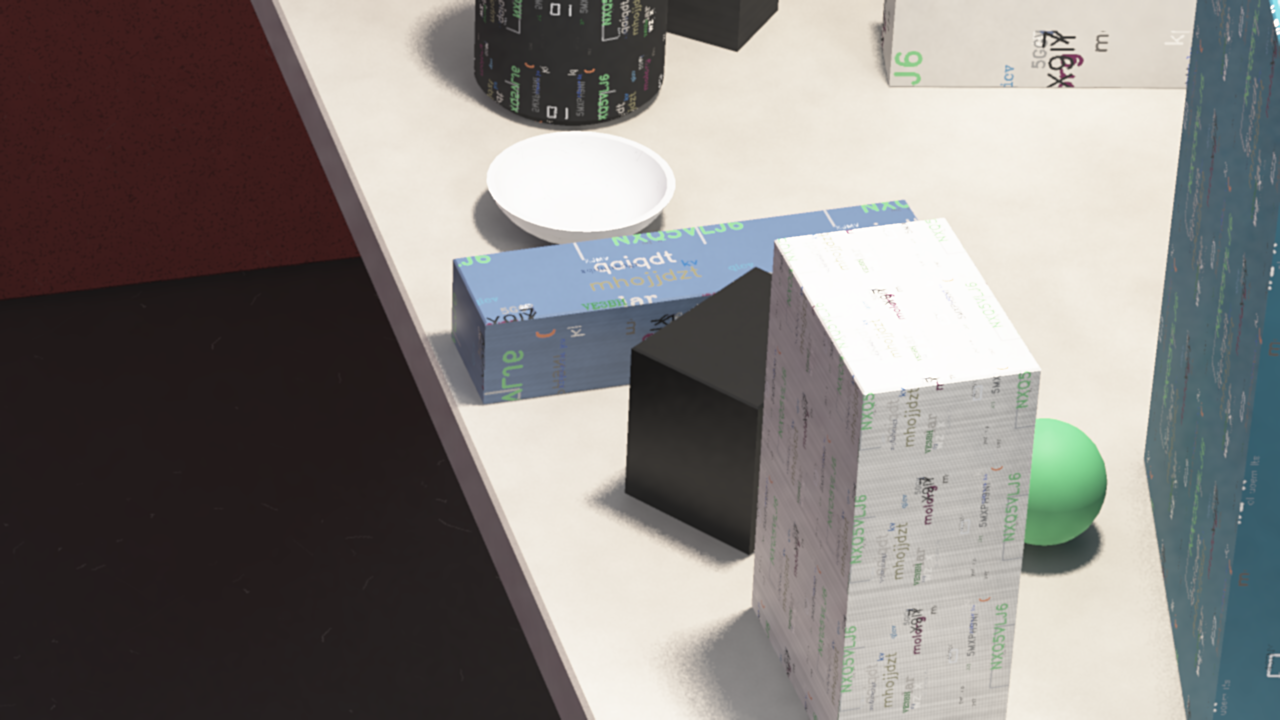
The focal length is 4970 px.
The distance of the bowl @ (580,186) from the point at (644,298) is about 0.14 m.
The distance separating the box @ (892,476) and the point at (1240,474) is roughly 0.12 m.
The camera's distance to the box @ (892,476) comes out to 1.71 m.
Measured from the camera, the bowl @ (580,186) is 2.09 m away.
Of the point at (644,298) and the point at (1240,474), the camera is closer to the point at (1240,474).
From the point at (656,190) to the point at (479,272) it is 0.13 m.
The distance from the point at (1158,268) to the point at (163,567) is 1.43 m.
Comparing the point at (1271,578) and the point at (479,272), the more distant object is the point at (479,272).
